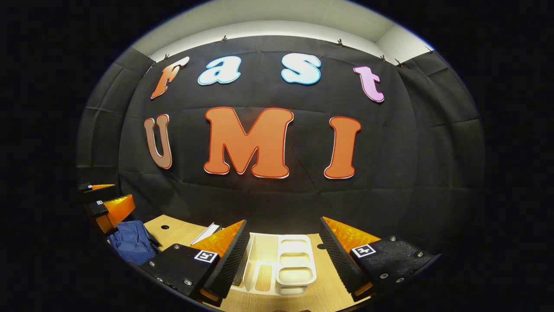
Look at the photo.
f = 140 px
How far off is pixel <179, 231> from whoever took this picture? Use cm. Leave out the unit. 49.5
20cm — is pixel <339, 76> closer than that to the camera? no
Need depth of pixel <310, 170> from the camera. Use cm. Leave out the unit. 53.0
